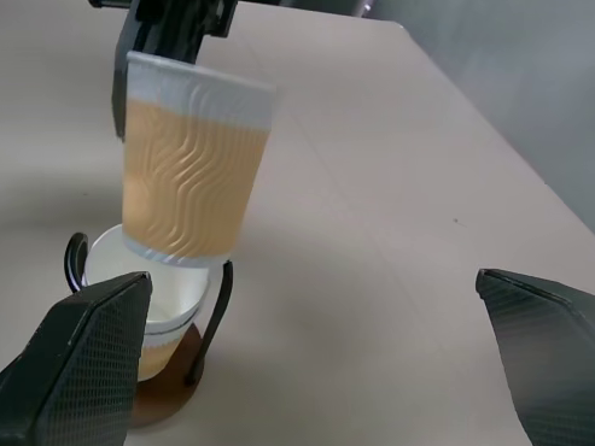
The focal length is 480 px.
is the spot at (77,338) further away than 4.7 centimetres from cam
Yes.
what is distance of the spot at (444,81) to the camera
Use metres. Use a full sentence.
The range from the camera to the spot at (444,81) is 0.894 metres.
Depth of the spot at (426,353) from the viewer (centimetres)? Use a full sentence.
The distance from the camera to the spot at (426,353) is 44.4 centimetres.
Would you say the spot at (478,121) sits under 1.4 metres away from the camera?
Yes.
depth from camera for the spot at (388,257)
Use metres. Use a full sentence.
Seen from the camera, the spot at (388,257) lies at a depth of 0.511 metres.
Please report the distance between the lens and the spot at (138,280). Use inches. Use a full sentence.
Measured from the camera, the spot at (138,280) is 3.8 inches away.
